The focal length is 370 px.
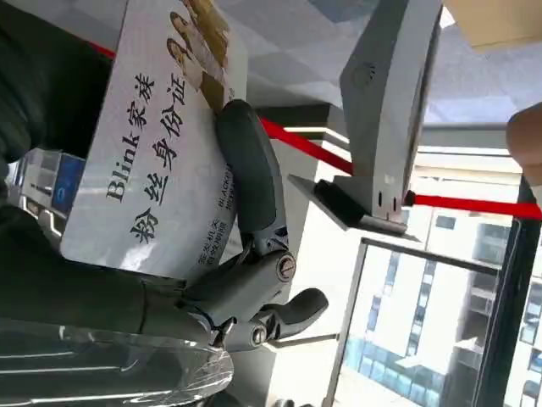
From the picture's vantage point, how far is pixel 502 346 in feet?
8.900

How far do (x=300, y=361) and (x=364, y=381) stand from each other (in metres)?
0.781

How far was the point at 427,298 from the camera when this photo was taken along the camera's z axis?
11.057ft

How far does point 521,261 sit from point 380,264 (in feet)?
4.040

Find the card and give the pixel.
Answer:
(157, 144)

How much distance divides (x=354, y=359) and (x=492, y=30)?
373.8 cm

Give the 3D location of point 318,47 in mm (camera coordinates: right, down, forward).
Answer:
(290, -956, 2249)

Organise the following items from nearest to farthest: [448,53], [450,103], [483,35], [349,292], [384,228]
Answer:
[483,35] < [384,228] < [448,53] < [450,103] < [349,292]

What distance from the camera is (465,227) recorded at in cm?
328.6

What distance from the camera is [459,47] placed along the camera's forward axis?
1913mm

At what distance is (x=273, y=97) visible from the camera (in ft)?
11.318

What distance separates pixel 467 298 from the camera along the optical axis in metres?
3.153

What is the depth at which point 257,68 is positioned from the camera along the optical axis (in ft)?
9.292

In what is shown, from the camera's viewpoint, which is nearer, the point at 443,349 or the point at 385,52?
the point at 385,52

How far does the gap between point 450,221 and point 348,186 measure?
2.566 meters

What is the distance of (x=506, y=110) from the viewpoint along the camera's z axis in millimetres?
2557

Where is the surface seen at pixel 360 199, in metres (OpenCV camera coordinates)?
(0.285, -0.012, 1.186)
